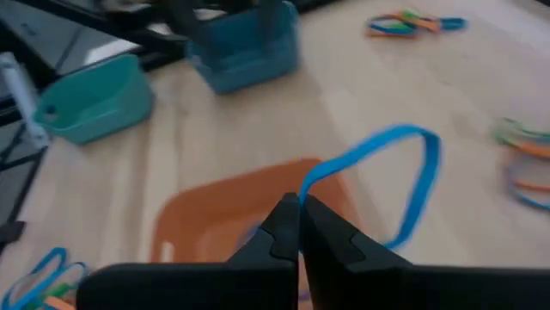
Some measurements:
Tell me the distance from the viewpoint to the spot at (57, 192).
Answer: approx. 14.5 in
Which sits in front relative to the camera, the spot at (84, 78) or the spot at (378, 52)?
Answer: the spot at (378, 52)
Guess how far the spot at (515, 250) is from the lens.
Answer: approx. 7.9 in
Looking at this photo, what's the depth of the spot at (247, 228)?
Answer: approx. 10.3 in
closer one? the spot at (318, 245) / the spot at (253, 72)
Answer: the spot at (318, 245)
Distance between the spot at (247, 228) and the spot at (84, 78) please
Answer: approx. 14.9 in
